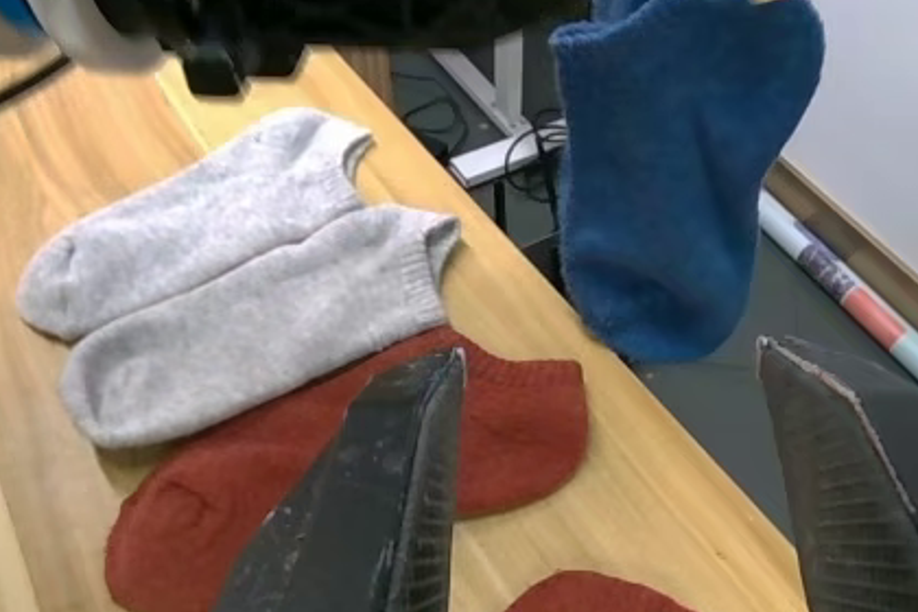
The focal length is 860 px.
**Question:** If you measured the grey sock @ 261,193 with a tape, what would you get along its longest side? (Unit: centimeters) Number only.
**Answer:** 19.2

